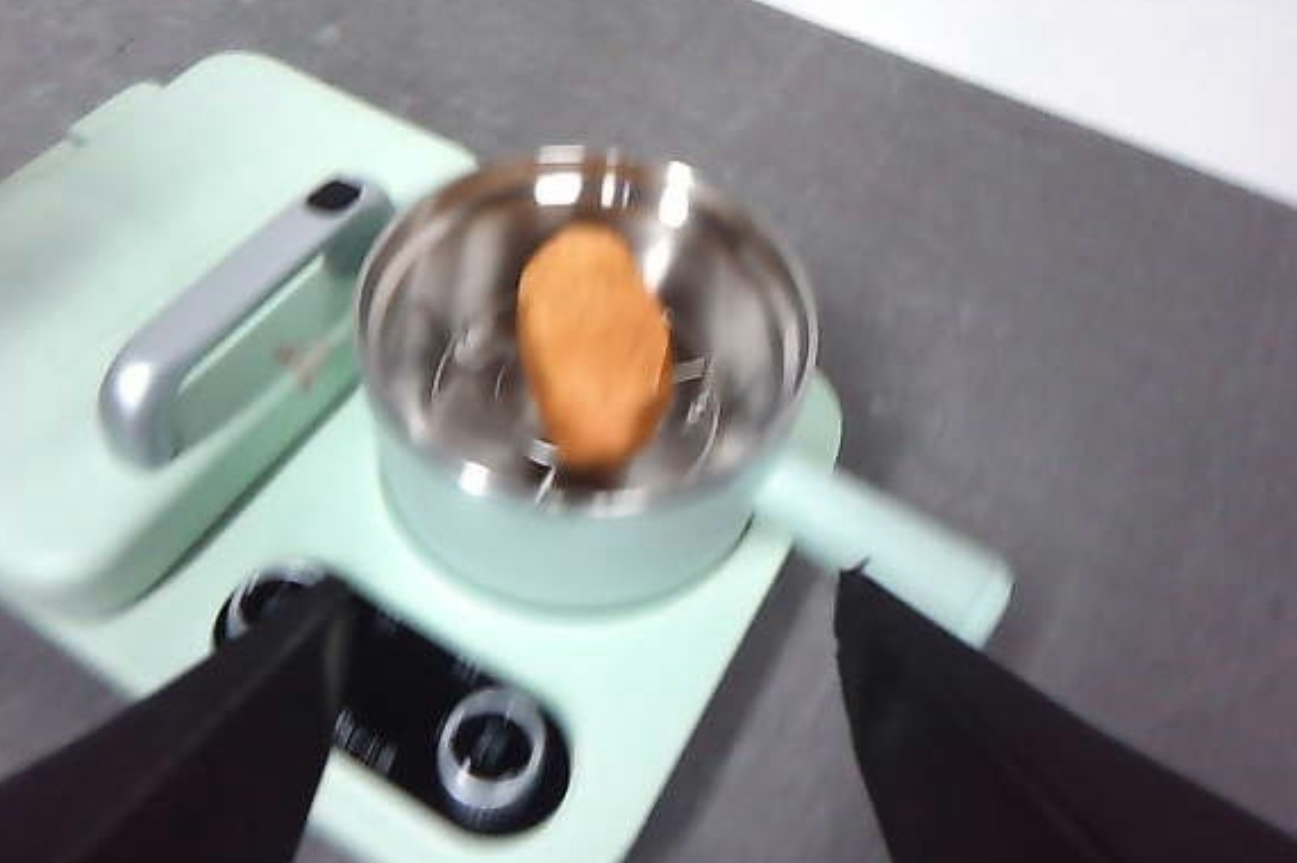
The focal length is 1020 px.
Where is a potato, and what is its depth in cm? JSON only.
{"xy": [593, 341], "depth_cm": 33.7}
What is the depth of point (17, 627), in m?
0.41
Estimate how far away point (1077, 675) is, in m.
0.42
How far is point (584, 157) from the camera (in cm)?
38.3
